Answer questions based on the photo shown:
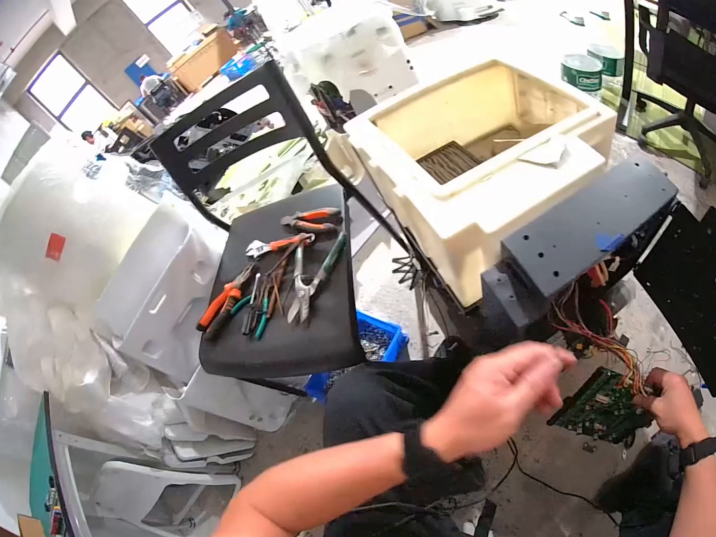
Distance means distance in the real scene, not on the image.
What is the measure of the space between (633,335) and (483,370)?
32.30 inches

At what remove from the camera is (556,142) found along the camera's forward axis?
33.6 centimetres

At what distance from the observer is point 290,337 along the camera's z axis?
0.553 metres

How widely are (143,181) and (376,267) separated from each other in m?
0.822

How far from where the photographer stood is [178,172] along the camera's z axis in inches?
24.89

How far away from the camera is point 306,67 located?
1094mm

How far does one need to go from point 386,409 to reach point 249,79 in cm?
60.2

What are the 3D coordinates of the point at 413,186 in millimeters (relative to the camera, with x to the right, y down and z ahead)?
(72, -109, 403)

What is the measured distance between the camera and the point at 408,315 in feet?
3.226

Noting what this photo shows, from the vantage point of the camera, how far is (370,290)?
1.076 metres

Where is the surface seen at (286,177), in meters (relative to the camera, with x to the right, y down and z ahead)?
(-0.229, -0.294, 0.960)

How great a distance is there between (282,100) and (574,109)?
1.752 feet

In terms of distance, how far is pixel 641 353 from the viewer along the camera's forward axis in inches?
23.29

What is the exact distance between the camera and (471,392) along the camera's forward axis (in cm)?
21.9

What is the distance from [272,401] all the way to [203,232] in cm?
54.4

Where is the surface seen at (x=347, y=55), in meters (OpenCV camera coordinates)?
(-0.056, -0.881, 1.073)

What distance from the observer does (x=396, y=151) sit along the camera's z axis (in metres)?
0.446

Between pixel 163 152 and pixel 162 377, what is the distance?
64.8 centimetres
